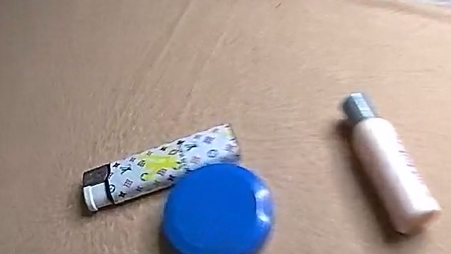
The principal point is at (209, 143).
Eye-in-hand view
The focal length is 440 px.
Using the camera axes x right, y up, z backward, what are the x, y, z coordinates of the patterned lighter in mm?
-25, -4, -217
pos of the pale pink bottle relative to cam, x right, y up, z backward, in mm
80, -3, -187
